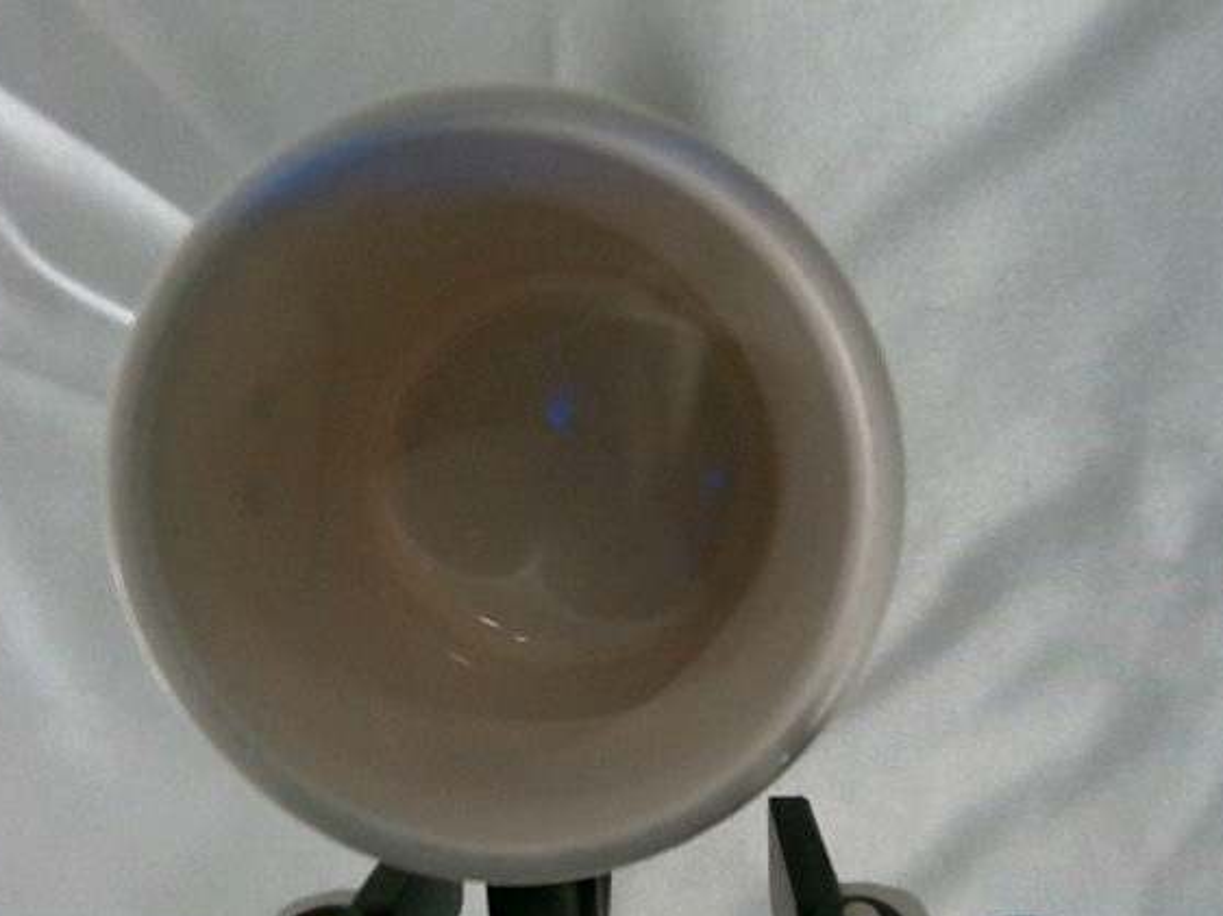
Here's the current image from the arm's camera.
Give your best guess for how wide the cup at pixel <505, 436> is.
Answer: 3.8 in.
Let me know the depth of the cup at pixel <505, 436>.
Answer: 7.1 in.
